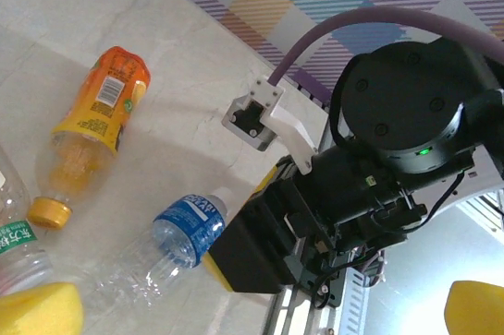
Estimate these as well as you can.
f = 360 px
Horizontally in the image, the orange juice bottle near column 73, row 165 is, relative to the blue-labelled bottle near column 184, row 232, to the left.
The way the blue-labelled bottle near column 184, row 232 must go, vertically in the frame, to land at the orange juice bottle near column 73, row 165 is up.
